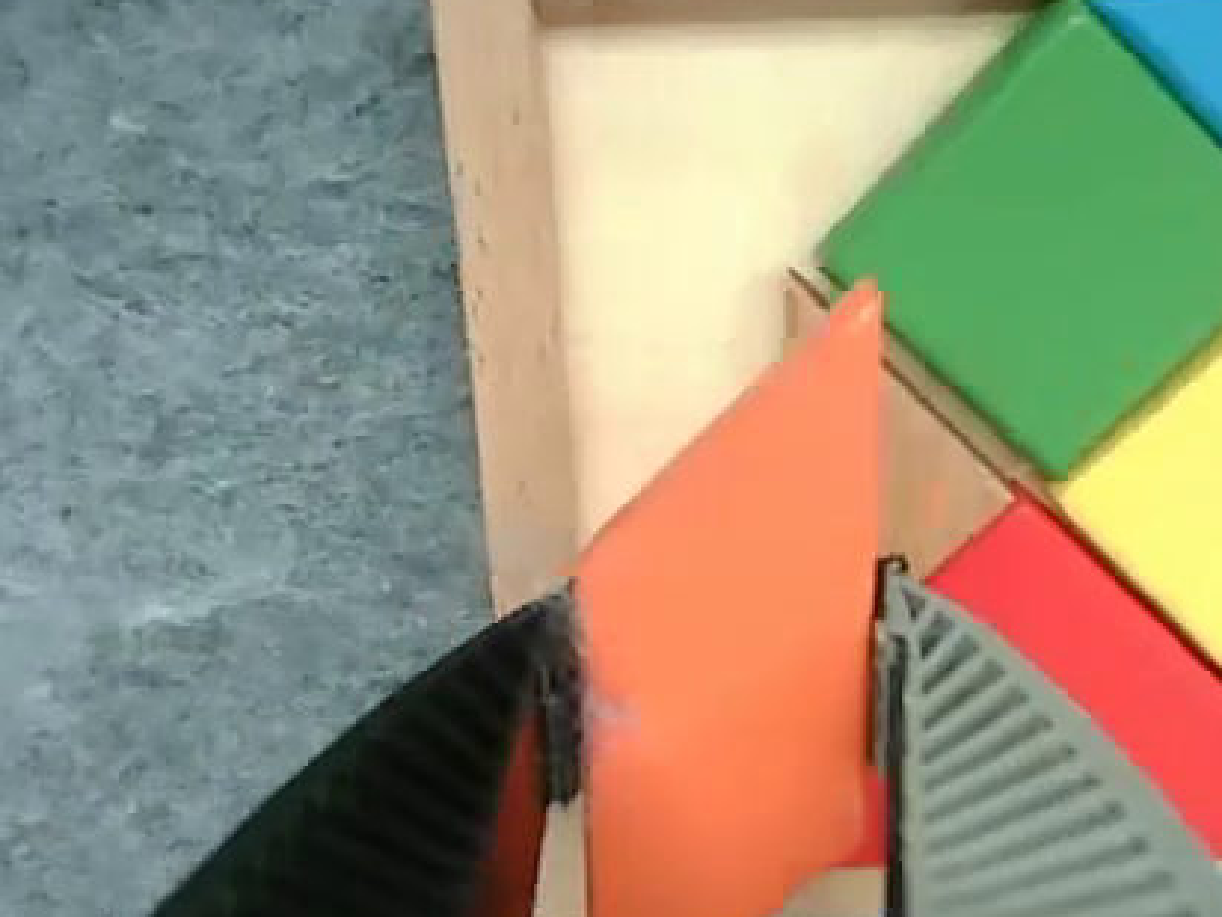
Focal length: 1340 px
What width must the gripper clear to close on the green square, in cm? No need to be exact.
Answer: 3 cm
